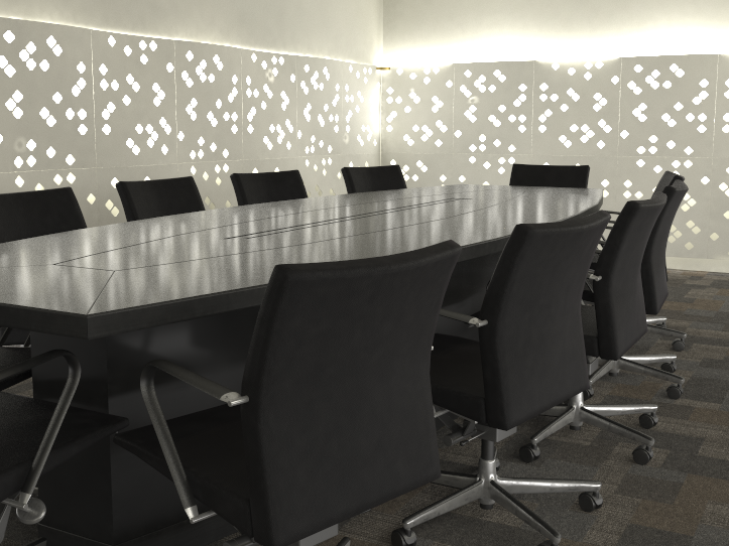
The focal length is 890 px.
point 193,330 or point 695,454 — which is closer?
point 193,330

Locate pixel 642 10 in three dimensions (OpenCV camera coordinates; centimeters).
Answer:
(185, -175, 594)

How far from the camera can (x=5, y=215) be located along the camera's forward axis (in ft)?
8.76

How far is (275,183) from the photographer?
402 centimetres

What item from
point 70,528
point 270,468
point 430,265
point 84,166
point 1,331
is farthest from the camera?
point 84,166

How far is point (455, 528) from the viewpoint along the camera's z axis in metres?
2.16

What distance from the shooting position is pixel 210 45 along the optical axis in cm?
491

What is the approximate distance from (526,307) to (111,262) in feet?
3.01

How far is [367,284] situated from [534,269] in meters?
0.64

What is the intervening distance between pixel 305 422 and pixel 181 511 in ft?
2.41

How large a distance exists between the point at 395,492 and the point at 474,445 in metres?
1.19

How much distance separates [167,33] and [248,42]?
28.9 inches

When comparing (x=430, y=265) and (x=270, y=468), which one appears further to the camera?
(x=430, y=265)

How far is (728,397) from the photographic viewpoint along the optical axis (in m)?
3.21

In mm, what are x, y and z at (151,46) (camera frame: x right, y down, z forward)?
(-1109, -1180, 4615)

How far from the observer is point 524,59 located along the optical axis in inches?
251

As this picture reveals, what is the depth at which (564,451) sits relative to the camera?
2.67 metres

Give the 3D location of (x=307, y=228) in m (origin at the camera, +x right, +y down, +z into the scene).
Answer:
(-0.17, -0.13, 2.65)

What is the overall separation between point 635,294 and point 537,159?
12.3 feet

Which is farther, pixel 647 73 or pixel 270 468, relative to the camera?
pixel 647 73

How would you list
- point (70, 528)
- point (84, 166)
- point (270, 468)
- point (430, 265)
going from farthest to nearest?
point (84, 166) > point (70, 528) > point (430, 265) > point (270, 468)

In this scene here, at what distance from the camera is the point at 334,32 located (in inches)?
245

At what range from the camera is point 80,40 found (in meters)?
4.09
